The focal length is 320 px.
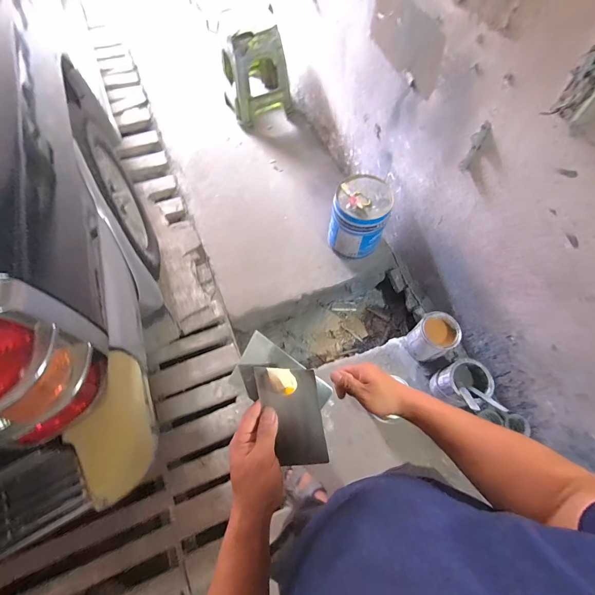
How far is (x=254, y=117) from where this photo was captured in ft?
7.002

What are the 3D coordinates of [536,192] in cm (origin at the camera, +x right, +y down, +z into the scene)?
(69.2, -30.2, 92.4)

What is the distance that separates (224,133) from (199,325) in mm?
1403

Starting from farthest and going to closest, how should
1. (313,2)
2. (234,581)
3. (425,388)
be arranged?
1. (313,2)
2. (425,388)
3. (234,581)

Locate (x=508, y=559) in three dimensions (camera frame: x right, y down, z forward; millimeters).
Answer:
(151, 188, 229)

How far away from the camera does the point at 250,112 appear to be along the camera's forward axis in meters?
2.117

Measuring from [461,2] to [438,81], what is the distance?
203mm

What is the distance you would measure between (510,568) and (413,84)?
1426 mm

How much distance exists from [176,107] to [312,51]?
106.3 cm

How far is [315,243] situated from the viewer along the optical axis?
178.9 cm

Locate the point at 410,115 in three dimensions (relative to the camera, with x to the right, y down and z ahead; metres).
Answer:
(0.455, -0.731, 1.282)

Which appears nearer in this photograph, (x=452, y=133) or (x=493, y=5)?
(x=493, y=5)

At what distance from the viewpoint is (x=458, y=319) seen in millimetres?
1456

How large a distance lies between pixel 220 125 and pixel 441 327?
6.433ft

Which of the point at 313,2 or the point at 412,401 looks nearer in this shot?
the point at 412,401

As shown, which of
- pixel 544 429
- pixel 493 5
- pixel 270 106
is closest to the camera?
pixel 493 5

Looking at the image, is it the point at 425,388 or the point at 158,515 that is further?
the point at 425,388

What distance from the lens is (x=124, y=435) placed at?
740 millimetres

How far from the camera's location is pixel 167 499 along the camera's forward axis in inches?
48.12

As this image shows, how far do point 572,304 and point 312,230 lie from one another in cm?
121.5

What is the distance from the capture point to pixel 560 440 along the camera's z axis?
116.5 centimetres

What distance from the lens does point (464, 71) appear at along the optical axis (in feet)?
3.252

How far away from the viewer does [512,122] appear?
0.908m
